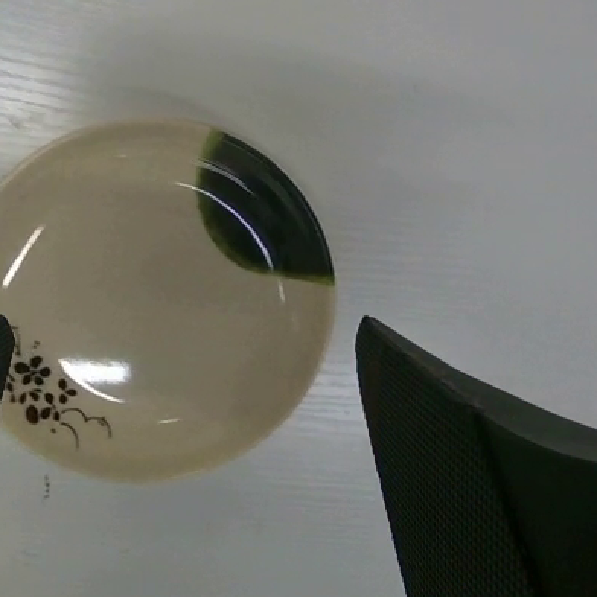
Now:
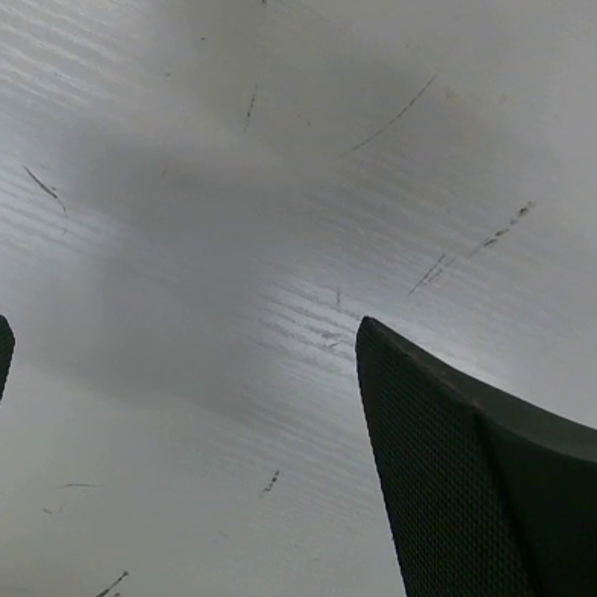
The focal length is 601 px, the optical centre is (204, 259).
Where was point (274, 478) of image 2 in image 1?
[46, 483]
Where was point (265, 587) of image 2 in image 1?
[95, 595]
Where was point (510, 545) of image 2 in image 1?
on the gripper
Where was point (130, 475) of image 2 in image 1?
out of view
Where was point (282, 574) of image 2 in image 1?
[103, 577]
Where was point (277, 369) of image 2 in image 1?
out of view
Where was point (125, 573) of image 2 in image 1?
out of view
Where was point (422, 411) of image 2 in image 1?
on the gripper
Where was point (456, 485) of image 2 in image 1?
on the gripper
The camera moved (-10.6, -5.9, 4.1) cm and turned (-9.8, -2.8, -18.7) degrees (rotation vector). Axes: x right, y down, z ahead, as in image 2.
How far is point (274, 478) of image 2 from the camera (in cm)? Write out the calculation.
In image 1: (46, 483)
Lens distortion: small
Without the rotation = (46, 483) rotated by (9.8, 2.8, 18.7) degrees = (38, 318)
Parallax in x = 38 - 274 = -236 px
Pixels from centre = 38 - 204 = -166 px
Depth = (focal length * move right - pixels from centre * move ahead) / parallax = (601 * (-10.6) - (-166) * 4.1) / (-236) = (-6370.6 - (-680.6)) / (-236) = -5690 / (-236) = 24.1 cm
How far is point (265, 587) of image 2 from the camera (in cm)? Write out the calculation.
In image 1: (95, 595)
Lens distortion: small
Without the rotation = (95, 595) rotated by (9.8, 2.8, 18.7) degrees = (53, 427)
Parallax in x = 53 - 265 = -212 px
Pixels from centre = 53 - 204 = -151 px
Depth = (focal length * move right - pixels from centre * move ahead) / parallax = (601 * (-10.6) - (-151) * 4.1) / (-212) = (-6370.6 - (-619.1)) / (-212) = -5751.5 / (-212) = 27.1 cm
